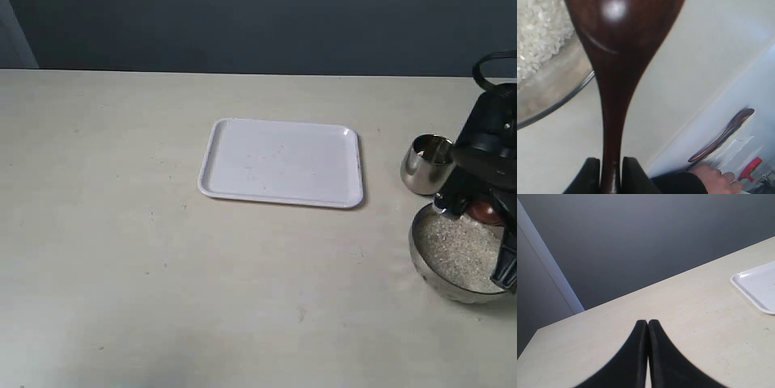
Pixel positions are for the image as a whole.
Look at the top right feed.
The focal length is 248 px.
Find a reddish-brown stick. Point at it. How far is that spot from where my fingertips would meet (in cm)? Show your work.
Where the fingertips would meet: pixel (612, 175), depth ≈ 12.0 cm
Reddish-brown stick: pixel (722, 135), depth ≈ 55.6 cm
Ahead = object depth − fingertip depth = 55.6 − 12.0 = 43.6 cm
Right of the fingertips ≈ 24.3 cm
Down from the fingertips ≈ 2.6 cm
Total distance = √(ahead² + right² + down²) = √(43.6² + 24.3² + 2.6²) = 50.0 cm
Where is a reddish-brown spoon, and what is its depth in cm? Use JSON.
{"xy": [619, 59], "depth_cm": 7.9}
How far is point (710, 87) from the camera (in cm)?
39.1
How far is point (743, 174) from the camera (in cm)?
122.2
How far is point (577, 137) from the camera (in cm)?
27.8
